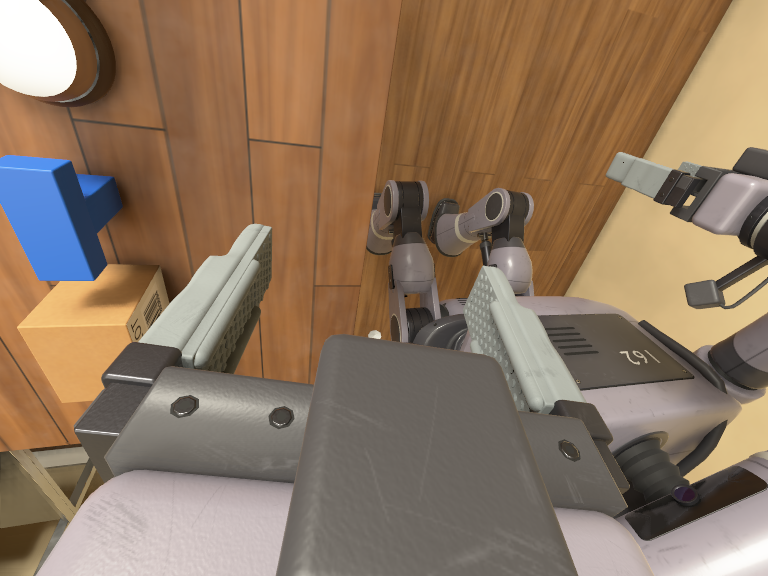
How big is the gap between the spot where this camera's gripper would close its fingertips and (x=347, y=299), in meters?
0.446

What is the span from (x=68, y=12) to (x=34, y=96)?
83 mm

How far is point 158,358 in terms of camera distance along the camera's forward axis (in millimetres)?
79

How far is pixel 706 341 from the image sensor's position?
123.0 cm

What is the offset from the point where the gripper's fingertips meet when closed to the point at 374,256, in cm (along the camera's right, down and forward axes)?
(-3.7, -12.7, 127.7)

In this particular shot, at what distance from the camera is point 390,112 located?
1121mm

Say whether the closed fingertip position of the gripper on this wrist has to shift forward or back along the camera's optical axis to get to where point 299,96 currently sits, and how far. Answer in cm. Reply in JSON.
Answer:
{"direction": "forward", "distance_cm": 24.5}

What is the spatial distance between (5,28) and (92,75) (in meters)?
0.058

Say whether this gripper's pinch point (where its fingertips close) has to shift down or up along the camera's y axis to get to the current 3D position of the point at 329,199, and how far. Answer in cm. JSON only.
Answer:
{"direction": "up", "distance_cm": 12.0}

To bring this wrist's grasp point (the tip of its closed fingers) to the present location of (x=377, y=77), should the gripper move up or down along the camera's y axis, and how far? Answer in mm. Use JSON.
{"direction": "up", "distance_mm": 249}

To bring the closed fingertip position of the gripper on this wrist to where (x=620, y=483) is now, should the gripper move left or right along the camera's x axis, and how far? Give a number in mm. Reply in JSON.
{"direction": "right", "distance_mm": 60}

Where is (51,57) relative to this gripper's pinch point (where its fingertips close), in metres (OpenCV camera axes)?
(-0.293, -0.198, 0.143)

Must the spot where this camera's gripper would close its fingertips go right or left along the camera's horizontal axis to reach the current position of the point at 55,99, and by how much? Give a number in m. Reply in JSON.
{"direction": "left", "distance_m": 0.315}

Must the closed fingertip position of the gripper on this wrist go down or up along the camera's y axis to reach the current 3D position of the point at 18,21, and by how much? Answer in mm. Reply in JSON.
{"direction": "up", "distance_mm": 217}

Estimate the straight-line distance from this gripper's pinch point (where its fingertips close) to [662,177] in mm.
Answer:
345

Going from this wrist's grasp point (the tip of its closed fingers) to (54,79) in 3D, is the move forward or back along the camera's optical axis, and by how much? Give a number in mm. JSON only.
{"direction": "forward", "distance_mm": 152}

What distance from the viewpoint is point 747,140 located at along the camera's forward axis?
3.675 ft

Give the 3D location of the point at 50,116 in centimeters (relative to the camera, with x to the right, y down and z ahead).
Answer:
(-36.0, -18.5, 36.3)

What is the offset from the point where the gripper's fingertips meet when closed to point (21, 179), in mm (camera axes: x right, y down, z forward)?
(-318, -89, 140)
